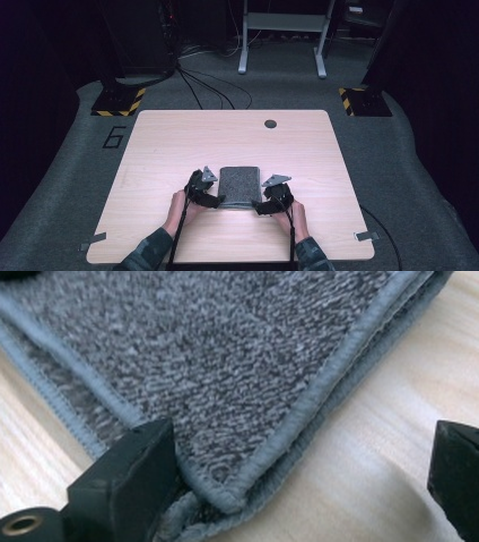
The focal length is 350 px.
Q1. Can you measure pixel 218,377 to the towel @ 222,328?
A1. 1.6 cm.

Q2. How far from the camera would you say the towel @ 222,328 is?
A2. 10.5 cm.

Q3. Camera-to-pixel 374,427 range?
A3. 11.5 cm.

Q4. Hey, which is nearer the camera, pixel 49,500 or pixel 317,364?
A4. Pixel 317,364.

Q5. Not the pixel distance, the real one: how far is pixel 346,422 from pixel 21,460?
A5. 10.7 cm.

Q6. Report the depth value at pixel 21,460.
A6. 12.0 cm.

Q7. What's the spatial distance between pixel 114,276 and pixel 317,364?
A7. 7.7 cm.

